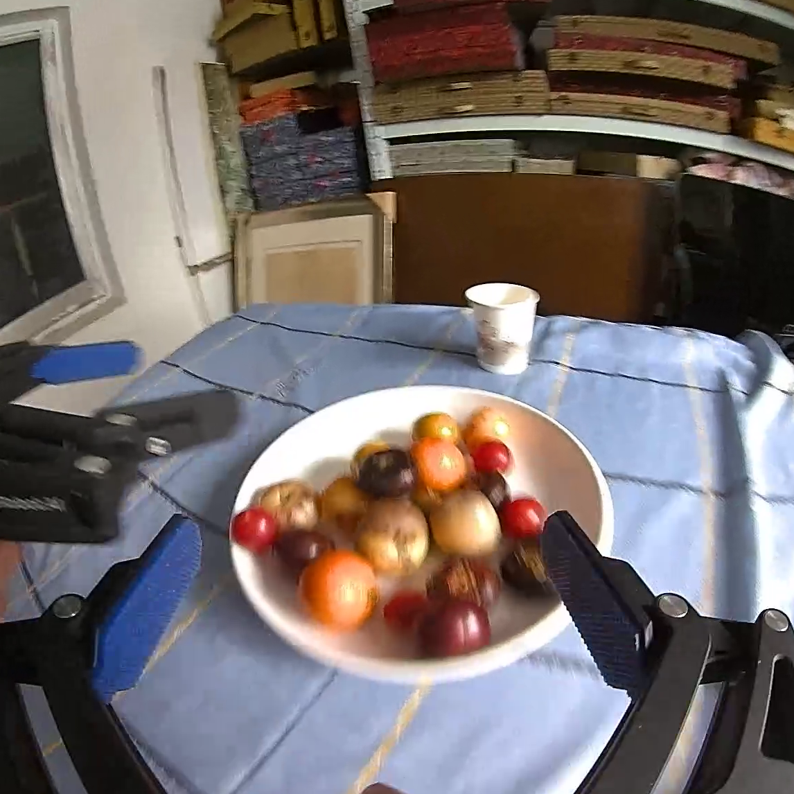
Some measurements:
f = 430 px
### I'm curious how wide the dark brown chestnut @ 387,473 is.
3.5 centimeters

